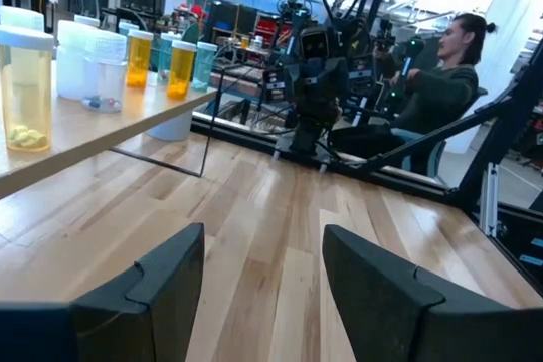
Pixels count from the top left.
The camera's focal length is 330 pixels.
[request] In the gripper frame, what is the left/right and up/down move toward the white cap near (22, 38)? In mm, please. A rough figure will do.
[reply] Move 115 millimetres left and 68 millimetres up to align with the white cap near (22, 38).
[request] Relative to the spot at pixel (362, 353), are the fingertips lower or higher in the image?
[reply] In the image, the fingertips appear higher than the spot at pixel (362, 353).
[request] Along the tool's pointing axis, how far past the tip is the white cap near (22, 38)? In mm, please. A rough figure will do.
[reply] About 73 millimetres along the axis.
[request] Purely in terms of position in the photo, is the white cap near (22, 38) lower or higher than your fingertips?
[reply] In the photo, the white cap near (22, 38) appears higher than the fingertips.
